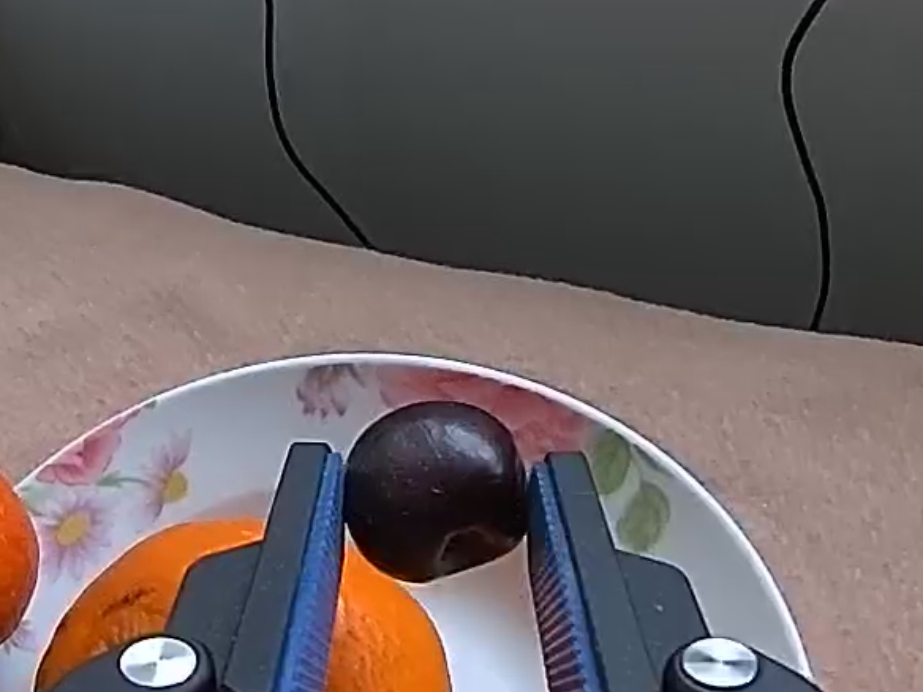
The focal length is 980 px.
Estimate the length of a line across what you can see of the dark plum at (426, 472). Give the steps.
True span: about 2.3 cm
Endpoints: (405, 407), (460, 572)
Span in pixels = sqrt((460 - 405)^2 + (572 - 407)^2) = 174 px
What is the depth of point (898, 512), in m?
0.200
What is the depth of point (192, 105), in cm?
48.9
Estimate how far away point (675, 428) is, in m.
0.227
